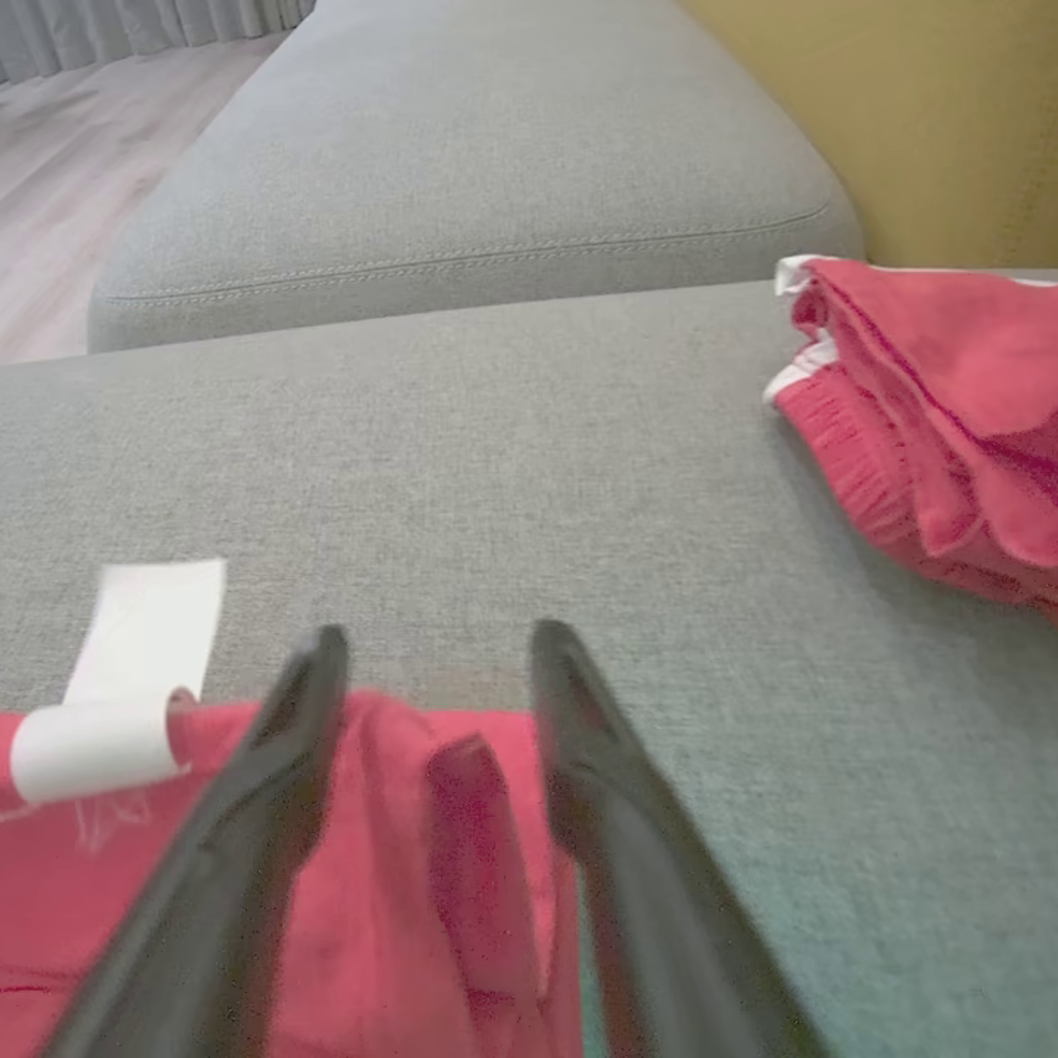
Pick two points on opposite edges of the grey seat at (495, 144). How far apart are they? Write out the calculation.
Real size ~ 49.2 cm
Endpoints: (162, 181), (784, 113)
Size in pixels = sqrt((784 - 162)**2 + (181 - 113)**2) = 626 px
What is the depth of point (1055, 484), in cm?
13.6
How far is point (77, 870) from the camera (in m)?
0.143
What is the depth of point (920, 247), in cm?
45.7
